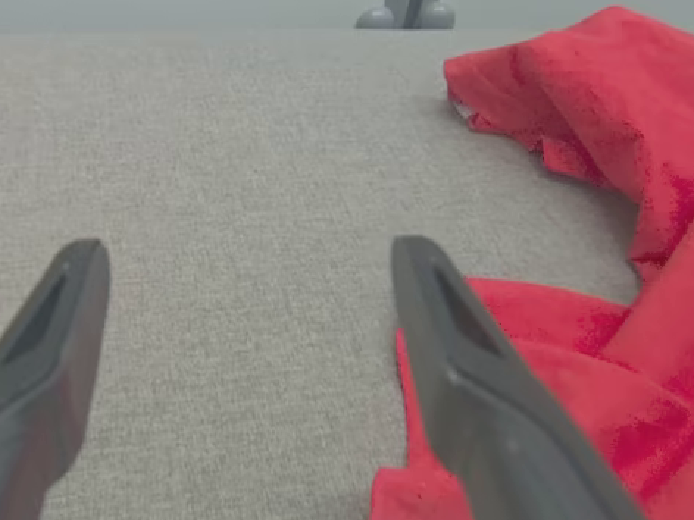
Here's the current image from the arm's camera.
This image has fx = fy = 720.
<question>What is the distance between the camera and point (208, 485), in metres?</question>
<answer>0.211m.</answer>
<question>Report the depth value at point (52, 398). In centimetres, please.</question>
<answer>7.8cm.</answer>
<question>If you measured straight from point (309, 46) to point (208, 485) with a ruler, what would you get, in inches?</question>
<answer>10.7in.</answer>
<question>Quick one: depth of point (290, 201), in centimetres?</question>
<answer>29.5cm.</answer>
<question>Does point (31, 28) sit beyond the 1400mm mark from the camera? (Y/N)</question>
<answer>N.</answer>
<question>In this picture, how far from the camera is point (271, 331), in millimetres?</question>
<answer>249mm.</answer>
